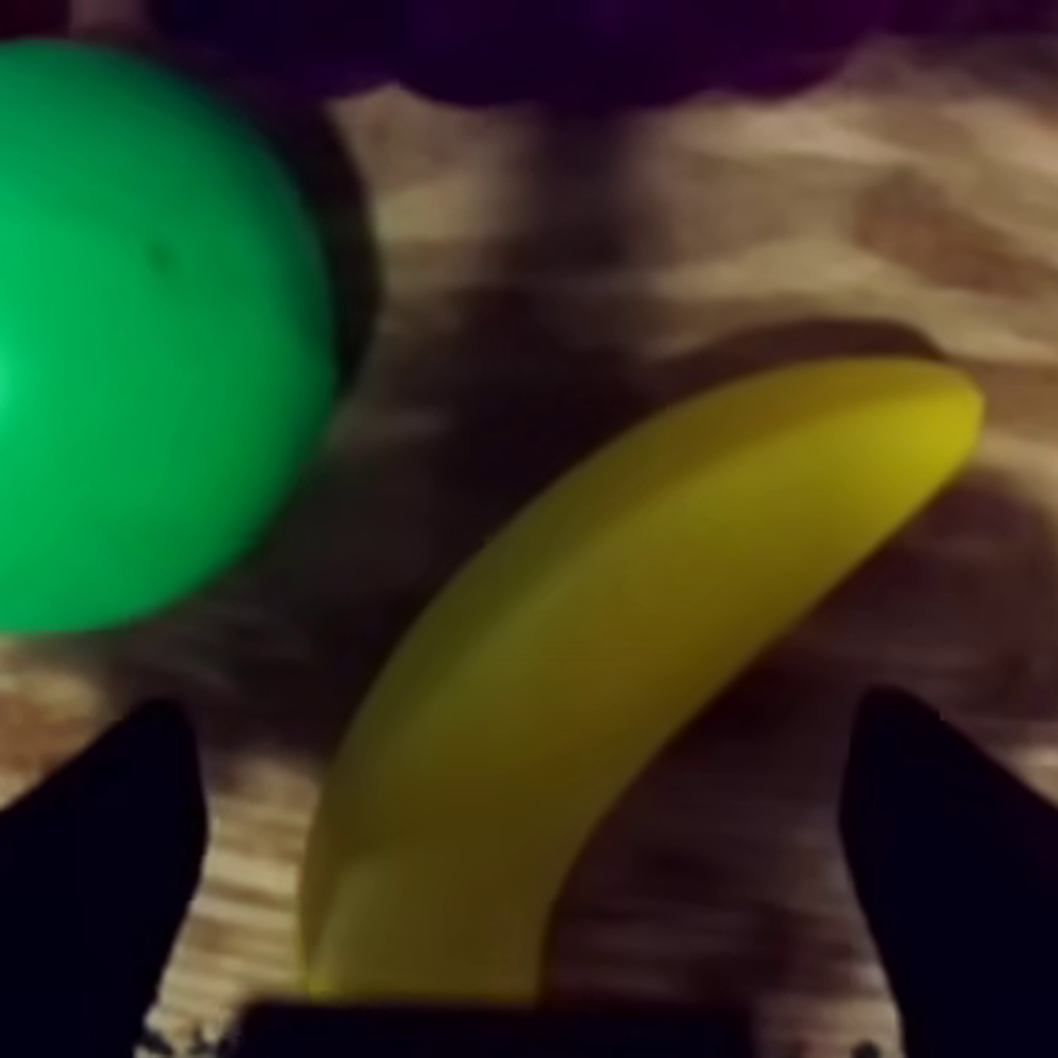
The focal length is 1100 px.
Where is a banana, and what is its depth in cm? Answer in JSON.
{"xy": [696, 533], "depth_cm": 10.8}
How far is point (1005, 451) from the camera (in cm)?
13.0
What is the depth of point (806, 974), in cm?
15.4
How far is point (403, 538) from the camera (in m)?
0.141
